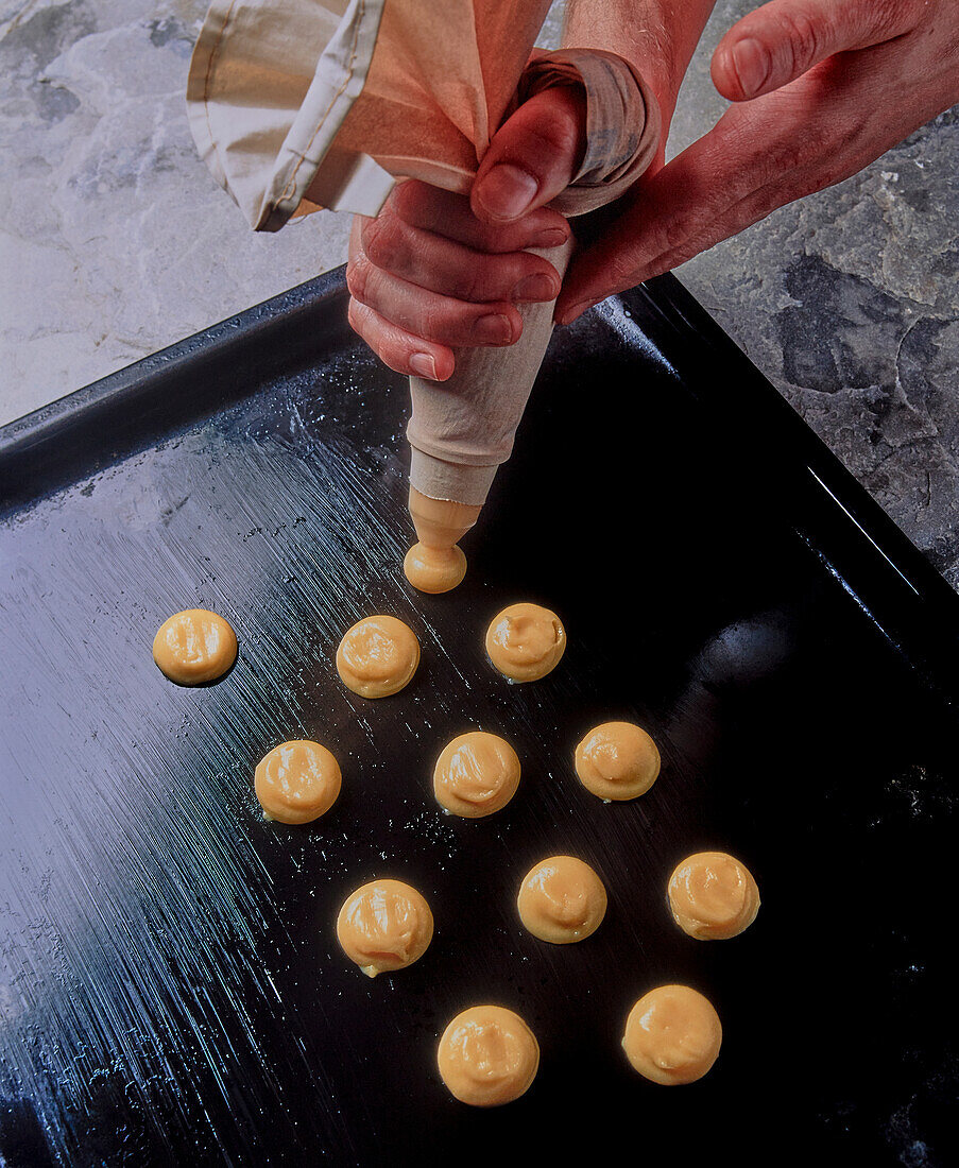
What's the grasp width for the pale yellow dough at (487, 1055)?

Around 1.7 inches, I'd say.

